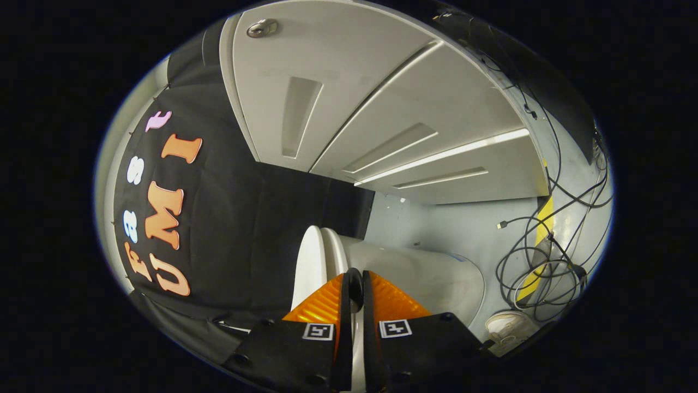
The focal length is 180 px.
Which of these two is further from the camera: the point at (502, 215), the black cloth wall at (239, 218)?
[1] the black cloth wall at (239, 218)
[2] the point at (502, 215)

1

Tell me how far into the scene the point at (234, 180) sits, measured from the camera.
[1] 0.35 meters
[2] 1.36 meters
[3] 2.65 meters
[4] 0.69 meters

4

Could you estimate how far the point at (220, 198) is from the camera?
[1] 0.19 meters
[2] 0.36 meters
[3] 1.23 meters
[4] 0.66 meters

4

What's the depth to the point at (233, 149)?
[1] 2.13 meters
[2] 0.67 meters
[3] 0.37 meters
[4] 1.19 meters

2

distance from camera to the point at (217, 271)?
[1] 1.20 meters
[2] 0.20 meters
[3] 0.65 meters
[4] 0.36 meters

3

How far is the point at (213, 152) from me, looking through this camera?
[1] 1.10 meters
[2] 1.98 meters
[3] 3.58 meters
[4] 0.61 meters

4

